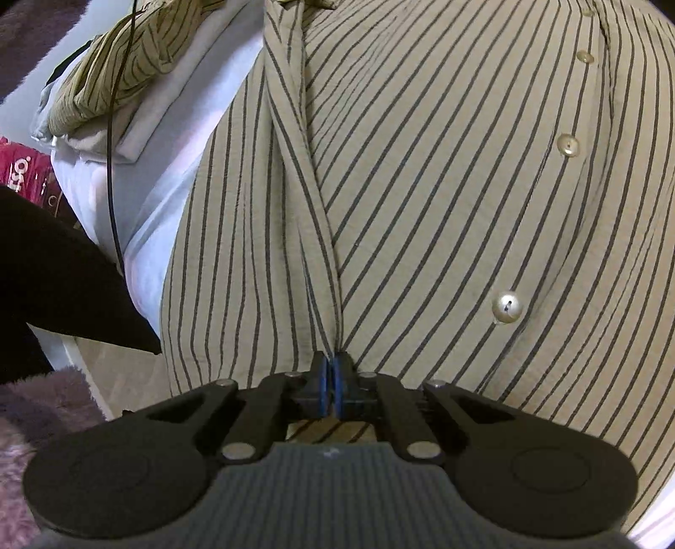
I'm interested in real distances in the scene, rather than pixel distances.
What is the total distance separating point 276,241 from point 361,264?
46 millimetres

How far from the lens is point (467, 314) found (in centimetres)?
13.1

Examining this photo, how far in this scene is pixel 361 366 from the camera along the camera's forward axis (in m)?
0.144

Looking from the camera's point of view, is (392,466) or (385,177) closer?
(392,466)

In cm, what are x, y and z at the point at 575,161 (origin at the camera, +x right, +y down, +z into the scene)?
(12.5, -6.1, 11.9)

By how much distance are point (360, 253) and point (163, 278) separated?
14.7 cm

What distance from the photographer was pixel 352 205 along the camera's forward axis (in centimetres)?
15.8

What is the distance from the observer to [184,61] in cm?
23.3

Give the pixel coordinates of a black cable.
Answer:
(109, 139)

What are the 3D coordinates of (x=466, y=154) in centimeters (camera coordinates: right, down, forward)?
(6.7, -6.3, 14.0)

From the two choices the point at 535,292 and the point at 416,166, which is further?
the point at 416,166

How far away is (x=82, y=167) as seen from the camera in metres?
0.326

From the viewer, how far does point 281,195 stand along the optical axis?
0.167 m

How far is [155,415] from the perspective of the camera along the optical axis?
0.211 feet

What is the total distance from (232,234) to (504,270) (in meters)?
0.145

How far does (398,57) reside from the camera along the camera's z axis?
161 mm

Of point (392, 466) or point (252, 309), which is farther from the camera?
point (252, 309)

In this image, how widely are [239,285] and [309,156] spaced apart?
0.260ft

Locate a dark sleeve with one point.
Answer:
(55, 270)
